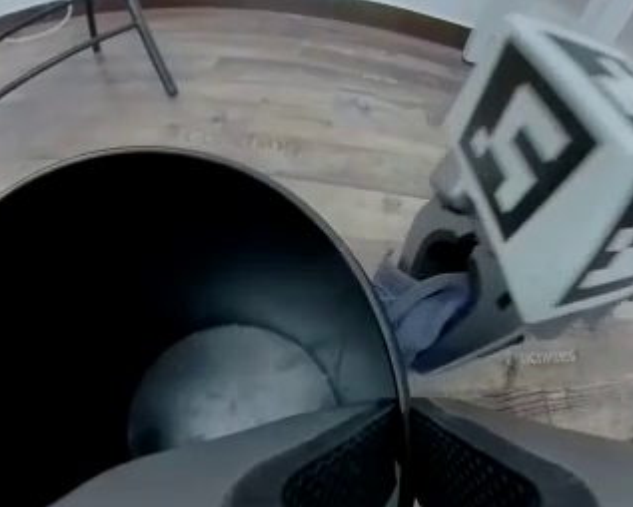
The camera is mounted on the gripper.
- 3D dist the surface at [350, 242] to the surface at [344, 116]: 30.6 cm
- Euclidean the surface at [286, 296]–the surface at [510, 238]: 11.3 cm
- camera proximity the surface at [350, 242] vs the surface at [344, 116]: the surface at [350, 242]
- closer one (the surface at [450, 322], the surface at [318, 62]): the surface at [450, 322]
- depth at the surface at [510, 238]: 8.6 cm
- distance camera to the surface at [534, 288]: 7.7 cm
